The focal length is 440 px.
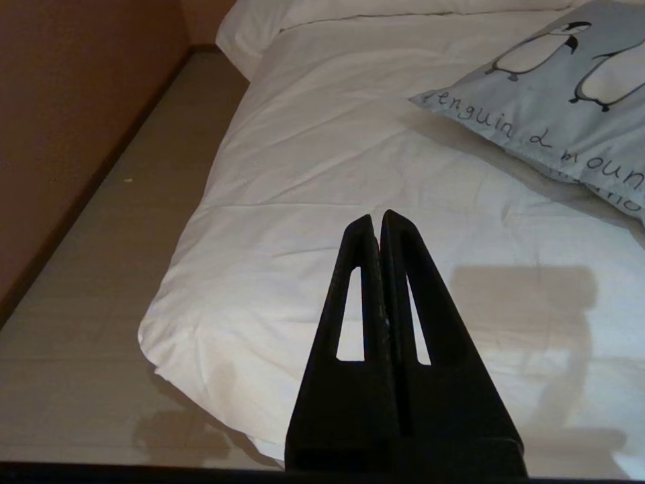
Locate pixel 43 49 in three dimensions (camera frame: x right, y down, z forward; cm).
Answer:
(-84.9, -58.6, 135.4)

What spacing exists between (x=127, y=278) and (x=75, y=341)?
0.219 m

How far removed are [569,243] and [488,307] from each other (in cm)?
12.8

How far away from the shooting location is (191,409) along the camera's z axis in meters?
1.025

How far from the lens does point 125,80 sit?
1795 millimetres

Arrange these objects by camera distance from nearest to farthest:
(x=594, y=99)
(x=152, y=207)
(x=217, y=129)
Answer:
(x=594, y=99) < (x=152, y=207) < (x=217, y=129)

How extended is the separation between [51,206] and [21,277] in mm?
247

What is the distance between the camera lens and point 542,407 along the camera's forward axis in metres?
0.396

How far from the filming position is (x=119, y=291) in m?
1.278

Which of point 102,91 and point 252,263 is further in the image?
point 102,91

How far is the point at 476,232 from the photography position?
484 millimetres

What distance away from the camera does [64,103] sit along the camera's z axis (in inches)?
56.91

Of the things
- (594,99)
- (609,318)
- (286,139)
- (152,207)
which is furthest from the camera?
(152,207)

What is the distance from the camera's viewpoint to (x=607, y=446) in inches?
15.41

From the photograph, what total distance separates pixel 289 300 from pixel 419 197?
8.07 inches

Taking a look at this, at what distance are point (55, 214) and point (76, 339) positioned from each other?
47.3cm

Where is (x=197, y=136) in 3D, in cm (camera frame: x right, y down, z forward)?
(-50.1, -42.4, 177.9)

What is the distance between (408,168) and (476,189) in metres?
0.093

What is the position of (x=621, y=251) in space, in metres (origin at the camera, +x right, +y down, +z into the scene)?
(0.321, 0.010, 0.451)

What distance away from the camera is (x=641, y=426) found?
387 mm

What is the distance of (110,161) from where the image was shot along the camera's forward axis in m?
1.696

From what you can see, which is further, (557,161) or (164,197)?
(164,197)

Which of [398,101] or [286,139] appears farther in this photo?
[398,101]
